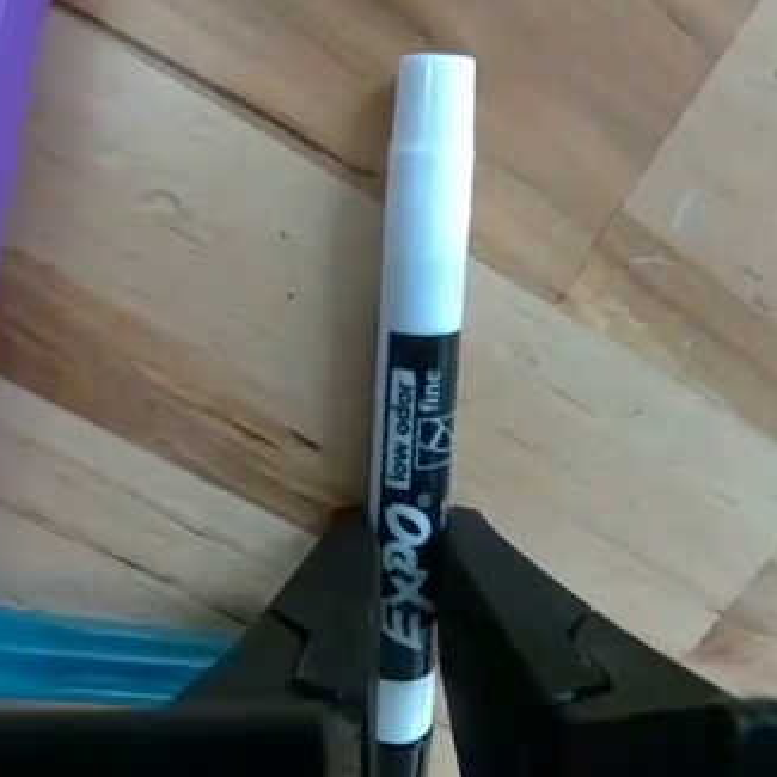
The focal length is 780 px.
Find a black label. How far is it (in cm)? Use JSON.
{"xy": [421, 357], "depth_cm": 8.8}
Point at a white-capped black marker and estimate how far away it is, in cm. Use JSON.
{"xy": [431, 158], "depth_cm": 8.3}
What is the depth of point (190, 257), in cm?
9.3
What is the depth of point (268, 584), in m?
0.109
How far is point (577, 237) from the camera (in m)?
0.093
